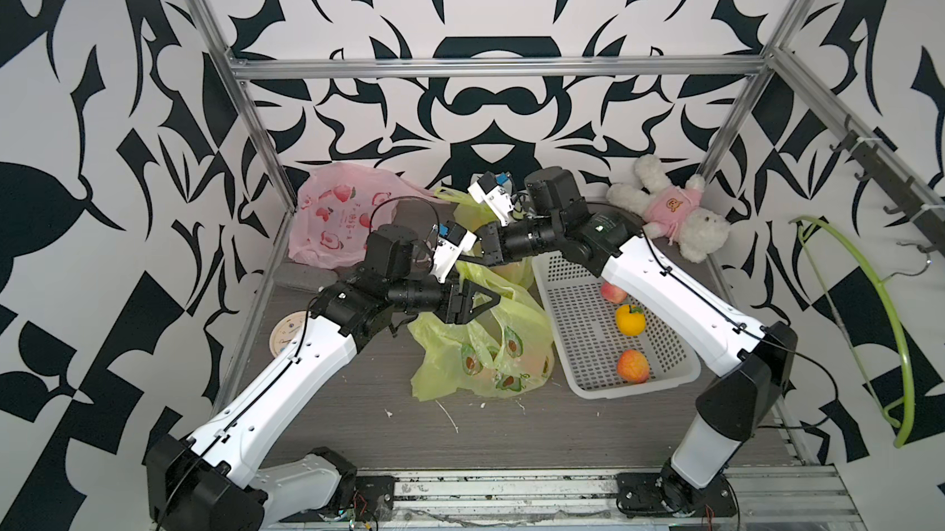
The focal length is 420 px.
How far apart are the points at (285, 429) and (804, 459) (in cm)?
97.0
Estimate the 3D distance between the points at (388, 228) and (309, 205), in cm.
58.8
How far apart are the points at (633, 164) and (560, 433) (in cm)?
74.6
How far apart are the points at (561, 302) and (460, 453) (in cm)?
40.4
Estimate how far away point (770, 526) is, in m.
0.727
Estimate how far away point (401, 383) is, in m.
0.880
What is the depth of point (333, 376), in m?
0.508
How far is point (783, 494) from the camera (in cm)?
76.7
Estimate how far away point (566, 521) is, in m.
0.731
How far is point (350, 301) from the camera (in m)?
0.528
